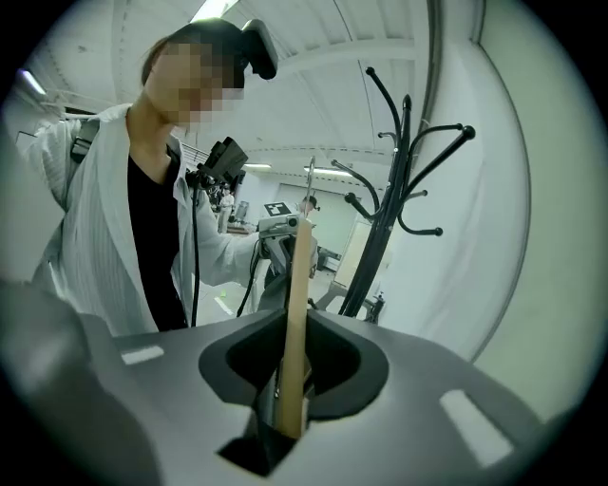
What depth would a depth sensor at the camera report for the point at x=355, y=239? Roughly is fine. Reply in plain English. Answer: It's 4.0 meters away.
Of the point at x=332, y=141 and the point at x=343, y=131, which has the smaller depth? Reply in plain English. Answer: The point at x=343, y=131 is nearer the lens.
For this photo, is the point at x=305, y=122 or the point at x=228, y=126 closer to the camera? Reply in plain English. Answer: The point at x=305, y=122, by the look of it.
